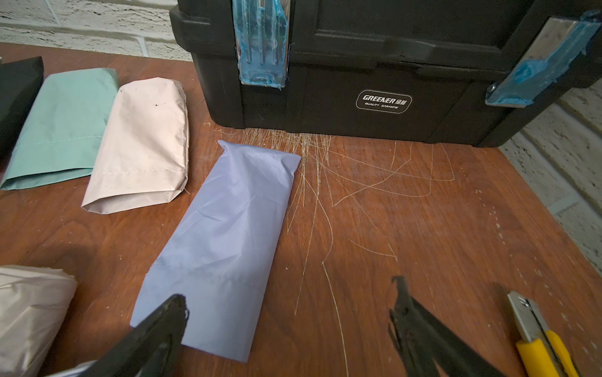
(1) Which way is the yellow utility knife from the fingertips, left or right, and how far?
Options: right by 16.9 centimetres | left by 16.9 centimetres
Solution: right by 16.9 centimetres
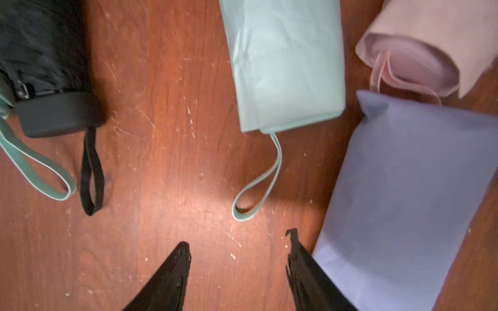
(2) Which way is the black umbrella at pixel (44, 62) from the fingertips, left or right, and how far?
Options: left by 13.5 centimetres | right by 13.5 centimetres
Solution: left by 13.5 centimetres
